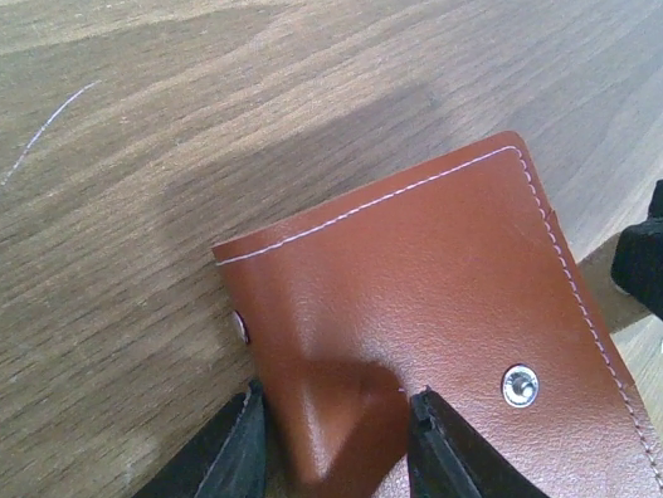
| point (643, 59) depth | 8.0 inches. |
| farther from camera (point (412, 415) vs point (378, 143)) | Point (378, 143). |
| camera-to-point (181, 200) distance | 3.8 inches. |
